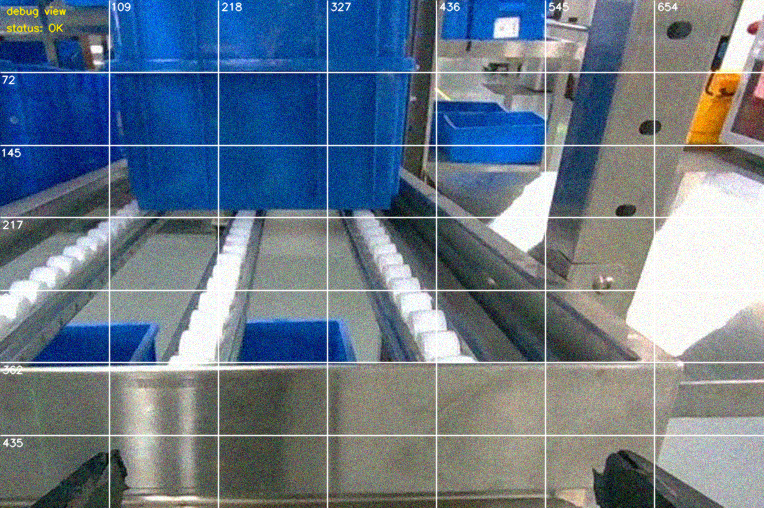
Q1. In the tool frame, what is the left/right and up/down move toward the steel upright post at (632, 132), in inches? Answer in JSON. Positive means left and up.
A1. {"left_in": -6.6, "up_in": 0.2}

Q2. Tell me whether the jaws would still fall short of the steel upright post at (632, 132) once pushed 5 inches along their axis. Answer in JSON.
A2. {"estimate": true}

